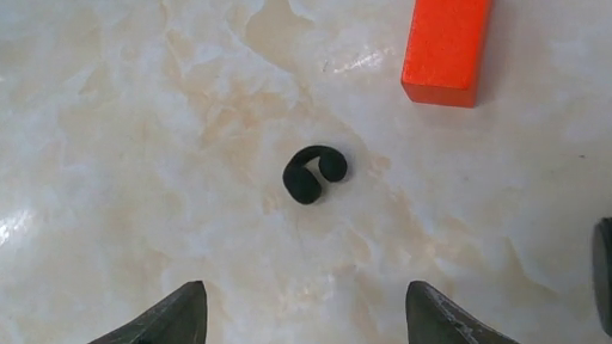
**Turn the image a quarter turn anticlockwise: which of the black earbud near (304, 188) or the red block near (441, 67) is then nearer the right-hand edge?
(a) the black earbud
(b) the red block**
(a)

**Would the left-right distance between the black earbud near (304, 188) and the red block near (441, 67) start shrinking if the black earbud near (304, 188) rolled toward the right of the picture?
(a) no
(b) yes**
(b)

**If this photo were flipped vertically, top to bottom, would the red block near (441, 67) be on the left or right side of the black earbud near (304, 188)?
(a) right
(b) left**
(a)

